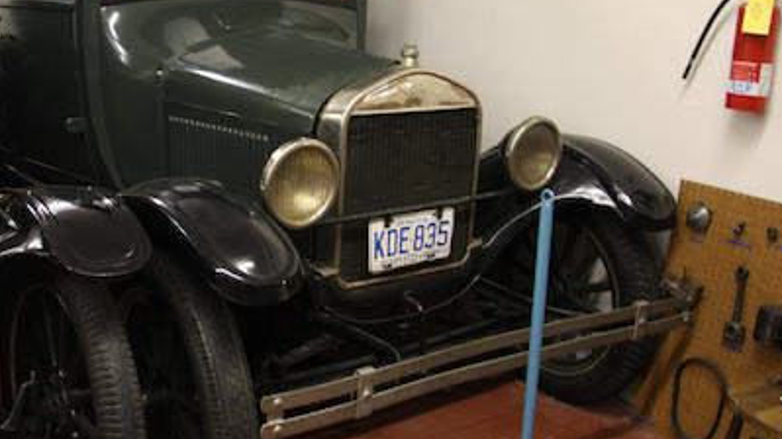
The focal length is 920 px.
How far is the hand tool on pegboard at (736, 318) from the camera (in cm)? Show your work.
Edges: (739, 265), (732, 349)
Physical span ≈ 26.9 cm
Apparent span = √((739 - 732)² + (349 - 265)²) = 84 px
Distance from the camera = focal length × physical span / apparent span = 920 × 26.9 / 84 = 294.6 cm
